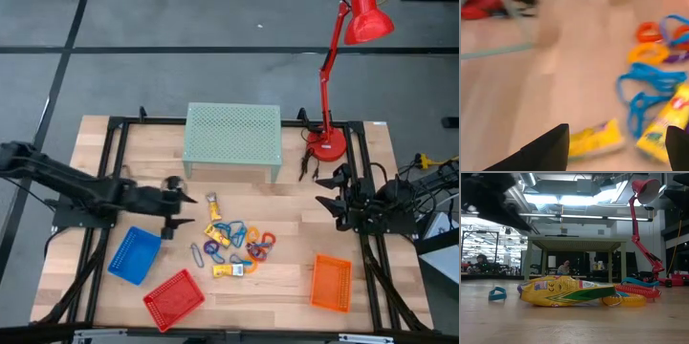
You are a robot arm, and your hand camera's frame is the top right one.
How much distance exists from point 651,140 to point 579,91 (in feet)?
0.374

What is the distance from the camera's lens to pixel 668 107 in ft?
0.710

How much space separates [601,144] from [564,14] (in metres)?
0.266

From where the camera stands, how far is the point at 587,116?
254 mm

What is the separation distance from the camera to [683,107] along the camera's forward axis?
212 mm

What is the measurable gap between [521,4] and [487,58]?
0.158 meters

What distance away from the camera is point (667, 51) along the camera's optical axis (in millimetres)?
281

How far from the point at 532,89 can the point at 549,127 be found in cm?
6.8

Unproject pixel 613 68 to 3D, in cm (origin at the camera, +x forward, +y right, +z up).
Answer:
(28.9, 5.3, 2.3)

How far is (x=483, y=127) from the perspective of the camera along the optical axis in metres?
0.284

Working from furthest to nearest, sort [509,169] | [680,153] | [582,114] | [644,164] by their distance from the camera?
[582,114] → [644,164] → [680,153] → [509,169]

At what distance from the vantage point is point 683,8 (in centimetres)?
33.0

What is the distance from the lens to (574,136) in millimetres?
234

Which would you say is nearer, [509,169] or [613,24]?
[509,169]

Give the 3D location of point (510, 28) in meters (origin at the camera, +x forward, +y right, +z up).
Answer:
(0.417, -0.119, 0.105)

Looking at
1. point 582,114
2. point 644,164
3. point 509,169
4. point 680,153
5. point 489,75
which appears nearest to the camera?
point 509,169

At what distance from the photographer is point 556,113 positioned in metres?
0.268

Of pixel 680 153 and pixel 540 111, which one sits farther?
pixel 540 111

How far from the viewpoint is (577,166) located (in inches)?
8.64

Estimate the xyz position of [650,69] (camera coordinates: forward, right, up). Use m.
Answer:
(0.264, 0.095, 0.021)

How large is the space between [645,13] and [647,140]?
0.227 m

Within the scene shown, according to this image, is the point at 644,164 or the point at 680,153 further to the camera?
the point at 644,164

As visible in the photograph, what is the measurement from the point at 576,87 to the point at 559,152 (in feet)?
0.659
